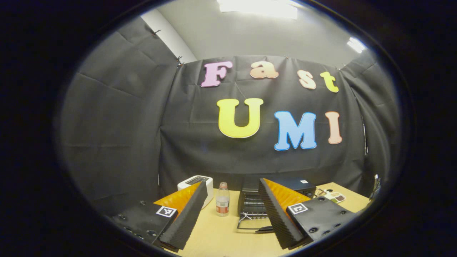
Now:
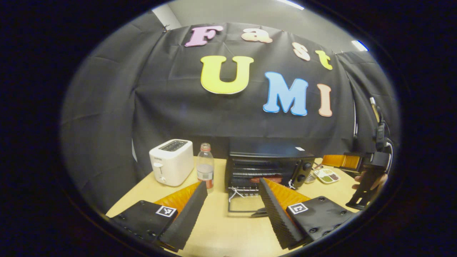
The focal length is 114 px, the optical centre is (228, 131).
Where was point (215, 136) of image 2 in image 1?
[232, 173]
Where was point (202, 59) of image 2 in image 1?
[218, 103]
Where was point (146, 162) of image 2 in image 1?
[168, 191]
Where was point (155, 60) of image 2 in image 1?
[175, 101]
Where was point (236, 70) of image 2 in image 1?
[248, 114]
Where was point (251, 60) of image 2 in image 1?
[261, 101]
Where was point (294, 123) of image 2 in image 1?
[304, 156]
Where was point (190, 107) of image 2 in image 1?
[211, 148]
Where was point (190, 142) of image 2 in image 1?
[210, 179]
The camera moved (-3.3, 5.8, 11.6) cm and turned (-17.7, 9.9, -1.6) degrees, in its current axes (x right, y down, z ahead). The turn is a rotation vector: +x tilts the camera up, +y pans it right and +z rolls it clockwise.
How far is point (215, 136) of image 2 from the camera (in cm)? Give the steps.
Same point in image 1: (232, 173)
Lens distortion: too large to triangulate
Estimated depth ≈ 74.7 cm
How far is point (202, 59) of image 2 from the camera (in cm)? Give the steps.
Same point in image 1: (218, 103)
Lens distortion: too large to triangulate
Estimated depth ≈ 63.0 cm
